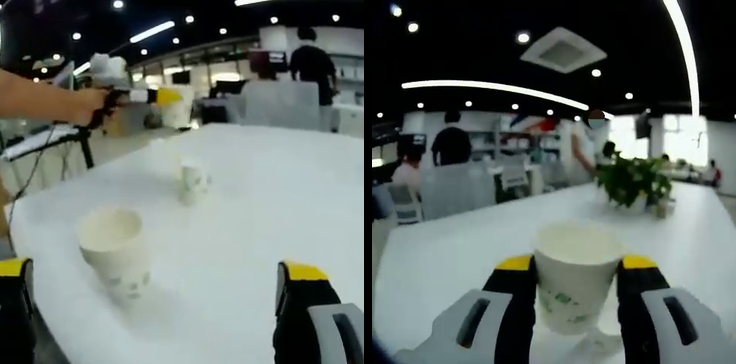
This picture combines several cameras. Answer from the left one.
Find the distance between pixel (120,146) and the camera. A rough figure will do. Roughly 4395mm.
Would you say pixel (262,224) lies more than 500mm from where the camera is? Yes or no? No
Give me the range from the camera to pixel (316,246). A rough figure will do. Close to 268mm.
